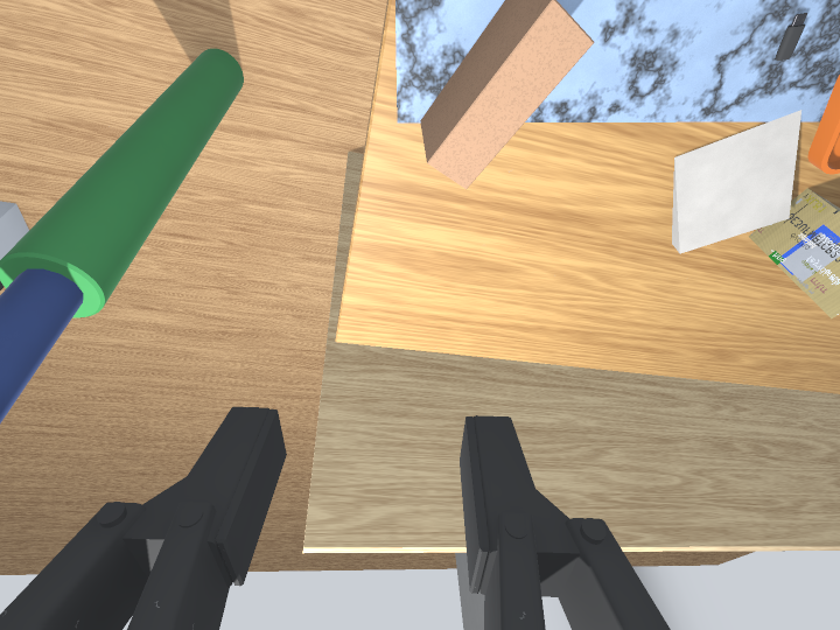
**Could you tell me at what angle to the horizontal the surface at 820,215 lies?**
~90°

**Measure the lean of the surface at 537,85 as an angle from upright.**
~90°

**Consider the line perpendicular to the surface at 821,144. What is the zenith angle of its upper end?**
~89°

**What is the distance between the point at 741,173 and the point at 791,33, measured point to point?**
~115 mm

